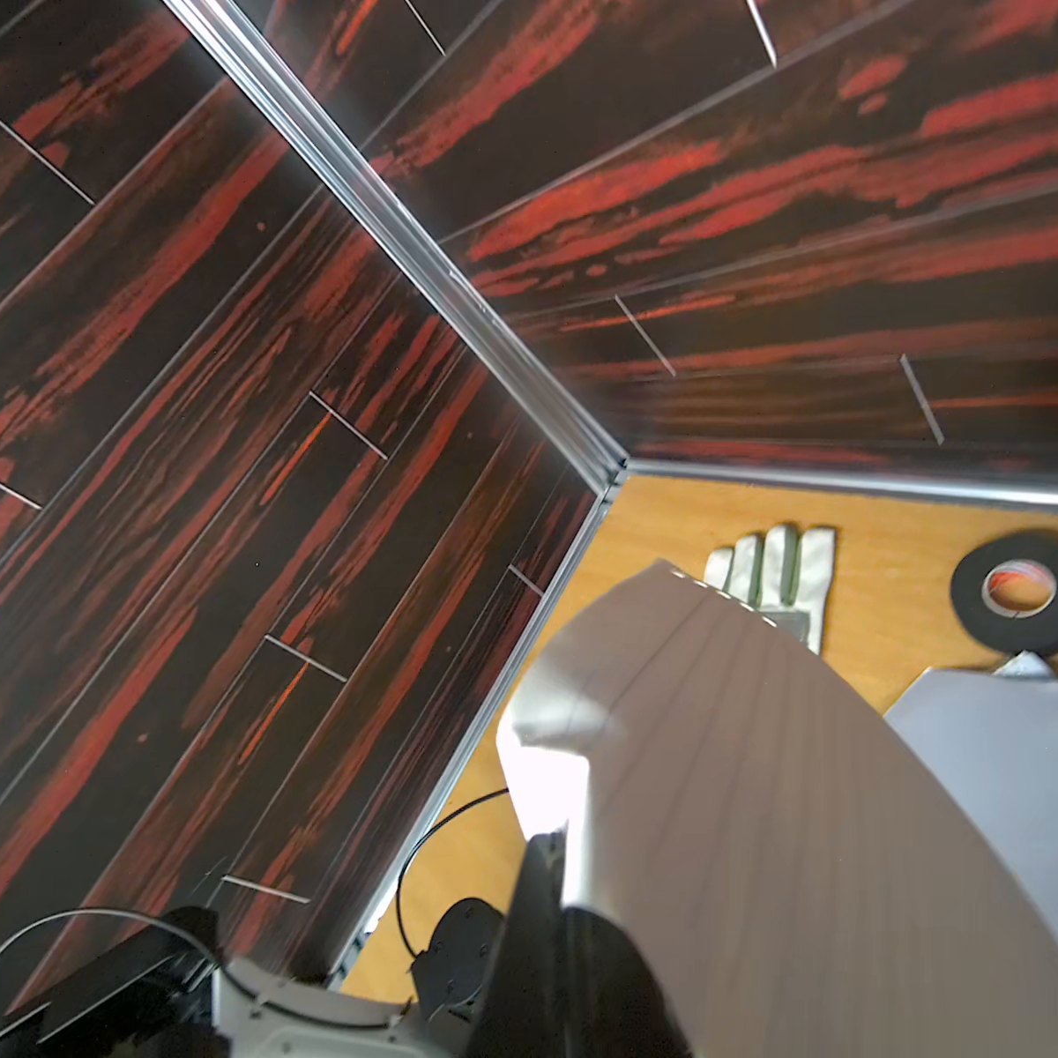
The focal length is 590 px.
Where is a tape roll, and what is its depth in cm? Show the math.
Location: (1040, 622)
Edges: (1006, 536), (1048, 655)
Span in the image = √((1048 − 1006)² + (655 − 536)²) = 126 px
Real span ≈ 9.2 cm
Depth = focal length × real span / span in the image = 590 × 9.2 / 126 = 43.1 cm
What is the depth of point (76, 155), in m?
0.512
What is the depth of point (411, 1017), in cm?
36.3
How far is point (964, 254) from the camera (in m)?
0.352
